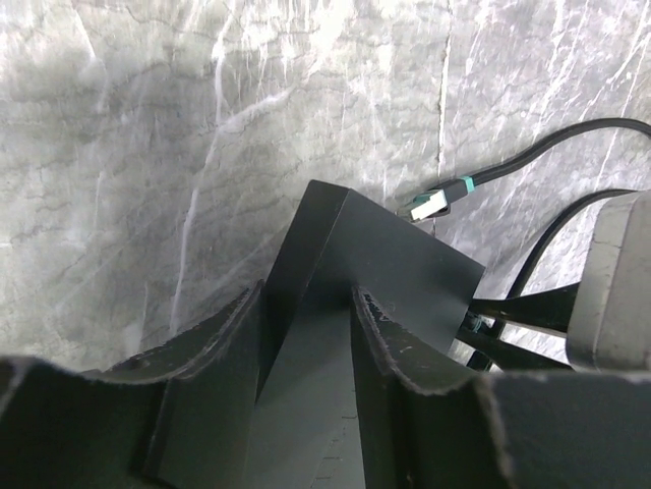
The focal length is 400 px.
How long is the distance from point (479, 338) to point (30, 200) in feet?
0.639

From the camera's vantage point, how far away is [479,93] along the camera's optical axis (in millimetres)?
200

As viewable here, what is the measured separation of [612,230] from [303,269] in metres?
0.087

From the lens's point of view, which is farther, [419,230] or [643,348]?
[419,230]

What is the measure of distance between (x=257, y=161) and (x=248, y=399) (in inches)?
3.15

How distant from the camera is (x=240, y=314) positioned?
110 mm

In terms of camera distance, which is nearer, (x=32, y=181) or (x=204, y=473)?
(x=204, y=473)

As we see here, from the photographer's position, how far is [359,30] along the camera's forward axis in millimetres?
152

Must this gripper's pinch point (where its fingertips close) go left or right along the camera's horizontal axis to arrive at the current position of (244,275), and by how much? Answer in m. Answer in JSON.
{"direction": "left", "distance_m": 0.024}

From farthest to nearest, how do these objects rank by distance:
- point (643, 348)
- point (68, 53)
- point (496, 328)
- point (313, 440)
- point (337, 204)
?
point (496, 328)
point (313, 440)
point (337, 204)
point (68, 53)
point (643, 348)

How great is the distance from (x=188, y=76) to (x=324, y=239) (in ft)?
0.218

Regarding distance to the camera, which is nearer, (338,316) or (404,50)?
(338,316)

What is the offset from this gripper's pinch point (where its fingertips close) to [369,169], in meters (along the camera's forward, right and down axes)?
(0.023, 0.026, -0.051)

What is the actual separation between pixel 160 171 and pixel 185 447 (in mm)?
88

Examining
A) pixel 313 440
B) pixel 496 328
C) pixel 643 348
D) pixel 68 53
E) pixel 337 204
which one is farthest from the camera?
pixel 496 328

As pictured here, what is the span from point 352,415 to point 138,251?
10.9 centimetres

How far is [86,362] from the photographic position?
12.7 cm

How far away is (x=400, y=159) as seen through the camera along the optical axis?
0.181 m

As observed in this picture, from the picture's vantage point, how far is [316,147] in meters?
0.155

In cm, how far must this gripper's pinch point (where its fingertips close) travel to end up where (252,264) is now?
2.4

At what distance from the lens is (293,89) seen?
5.63 inches

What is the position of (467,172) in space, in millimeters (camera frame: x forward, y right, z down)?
(210, 76, -39)

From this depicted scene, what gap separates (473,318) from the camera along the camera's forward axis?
221 millimetres

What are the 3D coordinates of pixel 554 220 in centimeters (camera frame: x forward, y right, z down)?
(28.0, 16.3, -1.9)

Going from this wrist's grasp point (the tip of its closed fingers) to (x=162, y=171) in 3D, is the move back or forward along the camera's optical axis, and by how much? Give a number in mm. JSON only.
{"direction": "back", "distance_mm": 24}

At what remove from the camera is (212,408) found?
76 millimetres

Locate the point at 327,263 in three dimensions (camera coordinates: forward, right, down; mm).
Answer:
(135, 1, 5)
